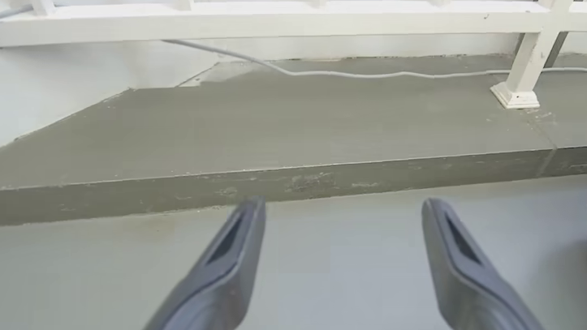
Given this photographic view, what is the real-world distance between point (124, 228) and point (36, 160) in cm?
17.0

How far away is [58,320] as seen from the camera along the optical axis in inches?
20.73

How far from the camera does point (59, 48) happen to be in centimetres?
66.8

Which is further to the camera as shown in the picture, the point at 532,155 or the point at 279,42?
the point at 279,42

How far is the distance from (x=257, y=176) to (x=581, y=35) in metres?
0.850

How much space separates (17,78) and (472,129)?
0.752 m

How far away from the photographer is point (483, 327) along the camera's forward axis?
0.068 meters

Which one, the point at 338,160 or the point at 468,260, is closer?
the point at 468,260

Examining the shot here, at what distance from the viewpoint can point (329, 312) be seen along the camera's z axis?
52.0cm

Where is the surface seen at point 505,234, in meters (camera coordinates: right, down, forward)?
(0.341, 0.112, 0.603)

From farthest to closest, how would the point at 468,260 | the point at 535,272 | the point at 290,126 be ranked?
1. the point at 290,126
2. the point at 535,272
3. the point at 468,260

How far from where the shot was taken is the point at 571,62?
2.931 ft

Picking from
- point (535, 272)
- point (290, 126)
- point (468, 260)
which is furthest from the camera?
point (290, 126)

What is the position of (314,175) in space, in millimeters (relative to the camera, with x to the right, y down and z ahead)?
(34, 17, 640)

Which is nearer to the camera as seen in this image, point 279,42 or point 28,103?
point 28,103

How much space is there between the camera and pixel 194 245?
614mm

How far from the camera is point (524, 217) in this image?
0.628m

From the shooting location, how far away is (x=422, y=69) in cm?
85.5

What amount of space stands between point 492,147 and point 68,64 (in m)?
0.728

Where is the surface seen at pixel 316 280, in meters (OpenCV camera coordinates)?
(0.032, 0.165, 0.557)

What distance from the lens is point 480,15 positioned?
626 mm

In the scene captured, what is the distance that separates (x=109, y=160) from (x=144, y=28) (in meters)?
0.209

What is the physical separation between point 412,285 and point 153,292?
364 millimetres
